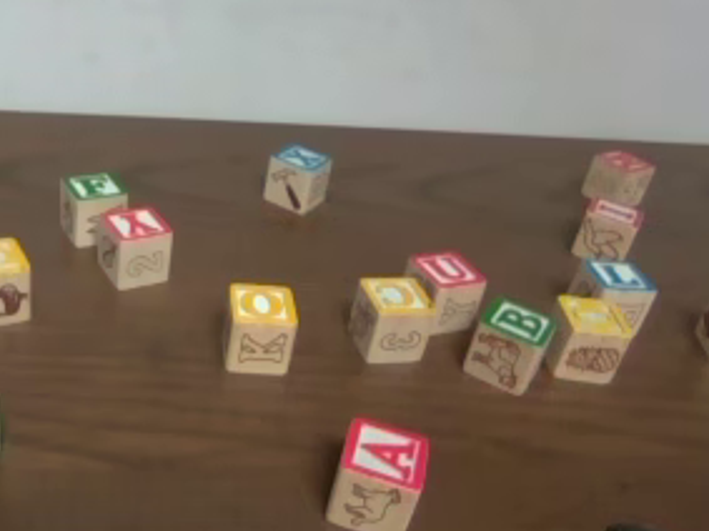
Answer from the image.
Along the camera's viewing axis, point (53, 361) is 35.0 cm out.
The nearer to the camera, of point (562, 437) and point (562, 226), is point (562, 437).
Of point (672, 161) and point (359, 427), the camera is closer to point (359, 427).
The distance separating point (53, 361) and point (562, 226) is roughly 35.7 cm.
The distance from the camera to point (216, 527) comes out to 29.7 cm.
Point (98, 434) lies at roughly 32.0 cm from the camera.
Measured in 3D, the distance from point (359, 427) to point (562, 437) is 11.6 cm.
